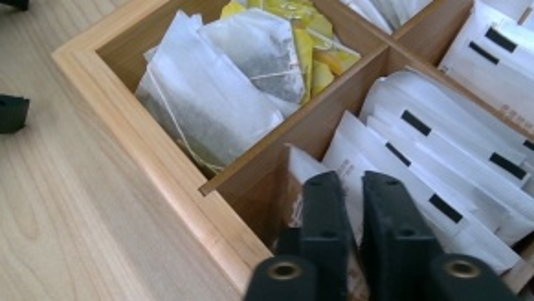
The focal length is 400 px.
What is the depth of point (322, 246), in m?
0.07
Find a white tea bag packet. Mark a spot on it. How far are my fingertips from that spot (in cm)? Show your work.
Where the fingertips would meet: pixel (348, 199), depth ≈ 11.2 cm
White tea bag packet: pixel (250, 33), depth ≈ 13.4 cm
Forward = object depth - fingertip depth = 13.4 - 11.2 = 2.2 cm
Right of the fingertips ≈ -3.1 cm
Down from the fingertips ≈ -5.4 cm
Distance = √(forward² + right² + down²) = √(2.2² + (-3.1)² + (-5.4)²) = 6.6 cm
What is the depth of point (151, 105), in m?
0.14
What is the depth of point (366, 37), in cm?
12.6
